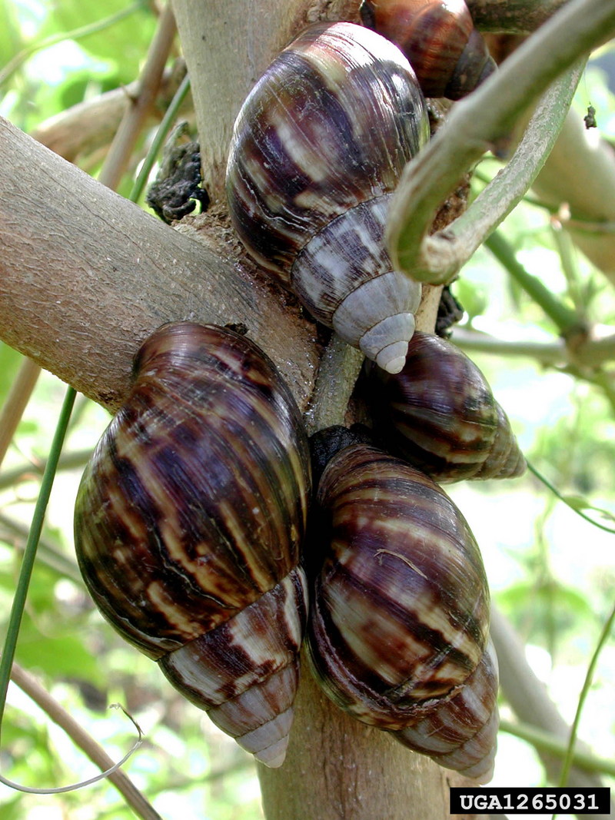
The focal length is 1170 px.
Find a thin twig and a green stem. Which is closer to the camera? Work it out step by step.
Thin twig: at (333, 386), depth ≈ 22.3 cm
Green stem: at (159, 138), depth ≈ 26.3 cm
Comparison: 22.3 < 26.3
Closer: thin twig
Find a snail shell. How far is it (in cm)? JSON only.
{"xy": [206, 529], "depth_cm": 19.3}
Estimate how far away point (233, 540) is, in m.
0.195
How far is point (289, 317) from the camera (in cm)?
22.2
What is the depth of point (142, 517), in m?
0.194
